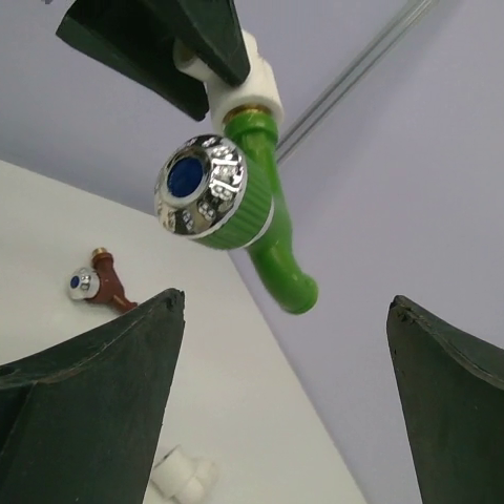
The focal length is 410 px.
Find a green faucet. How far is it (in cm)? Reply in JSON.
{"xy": [228, 201], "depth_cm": 13.9}
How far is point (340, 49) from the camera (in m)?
0.769
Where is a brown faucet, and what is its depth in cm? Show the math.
Location: (101, 287)
Endpoints: (74, 299), (118, 277)
Size in pixels = √((118 − 74)² + (299 − 277)²) = 49 px
Real size ≈ 5.8 cm
Distance = focal length × real size / size in pixels = 410 × 5.8 / 49 = 48.5 cm
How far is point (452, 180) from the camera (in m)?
0.663
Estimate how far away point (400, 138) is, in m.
0.732
